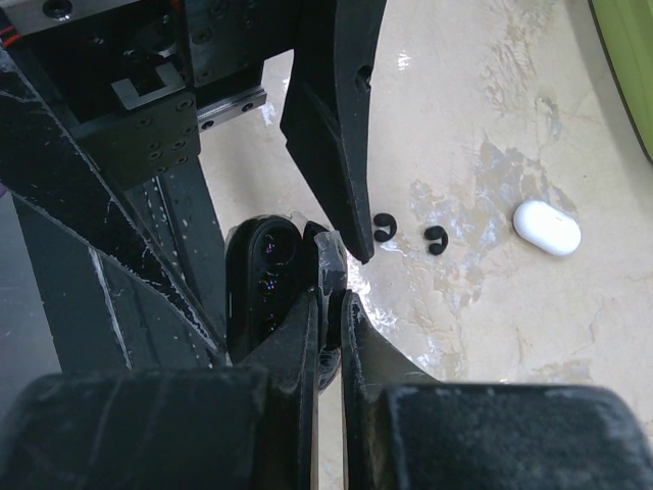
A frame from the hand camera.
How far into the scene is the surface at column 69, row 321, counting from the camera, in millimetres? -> Around 319 millimetres.
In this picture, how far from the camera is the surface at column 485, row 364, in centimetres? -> Estimated at 37.4 centimetres.
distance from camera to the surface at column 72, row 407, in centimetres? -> The camera is 3.2 centimetres from the surface at column 72, row 407.
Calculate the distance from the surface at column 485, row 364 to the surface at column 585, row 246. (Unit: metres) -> About 0.158 metres, straight-line.
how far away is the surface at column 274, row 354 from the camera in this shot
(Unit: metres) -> About 0.086 metres from the camera.
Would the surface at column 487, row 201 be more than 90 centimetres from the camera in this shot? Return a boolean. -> false
